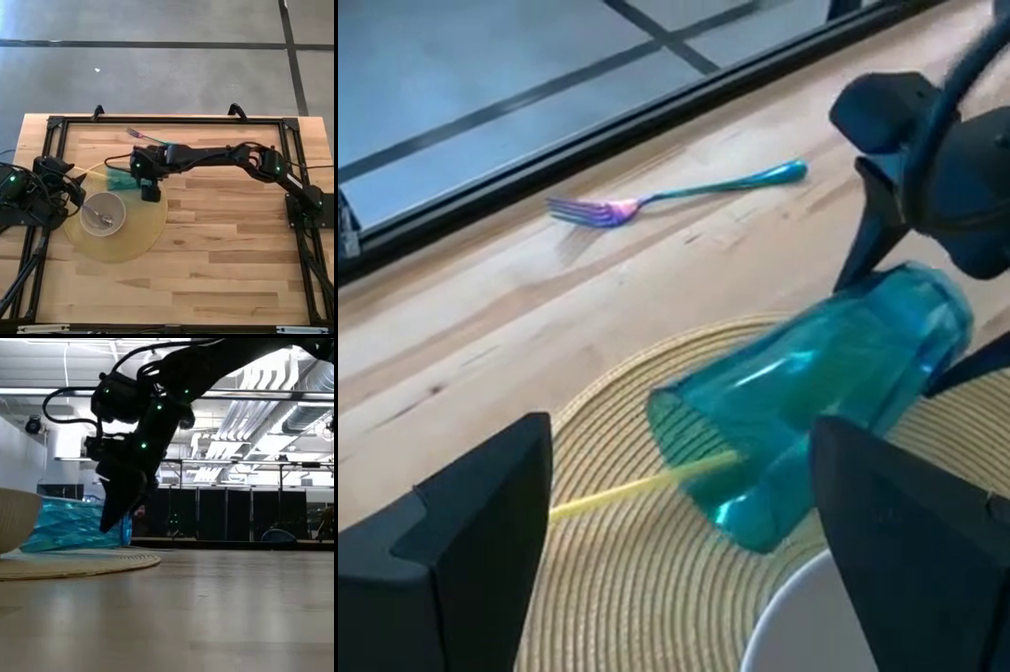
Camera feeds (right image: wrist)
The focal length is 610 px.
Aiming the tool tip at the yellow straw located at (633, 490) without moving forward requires 0.5 inches left and 5.3 inches down.
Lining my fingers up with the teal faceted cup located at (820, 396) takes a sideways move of 2.9 inches right.
